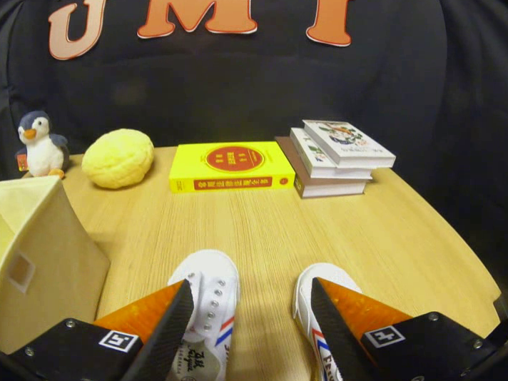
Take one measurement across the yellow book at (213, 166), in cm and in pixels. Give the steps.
True size ~ 25.9 cm
Endpoints: (171, 168), (289, 164)
Apparent size = sqrt((289 - 171)**2 + (168 - 164)**2) = 118 px
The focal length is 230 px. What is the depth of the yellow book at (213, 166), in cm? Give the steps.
Depth = focal length * true size / apparent size = 230 * 25.9 / 118 = 50.5 cm
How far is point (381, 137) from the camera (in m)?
0.77
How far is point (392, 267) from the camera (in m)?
0.30
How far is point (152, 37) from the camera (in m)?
0.52
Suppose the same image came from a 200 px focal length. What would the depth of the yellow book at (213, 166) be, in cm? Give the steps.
Depth = focal length * true size / apparent size = 200 * 25.9 / 118 = 43.9 cm
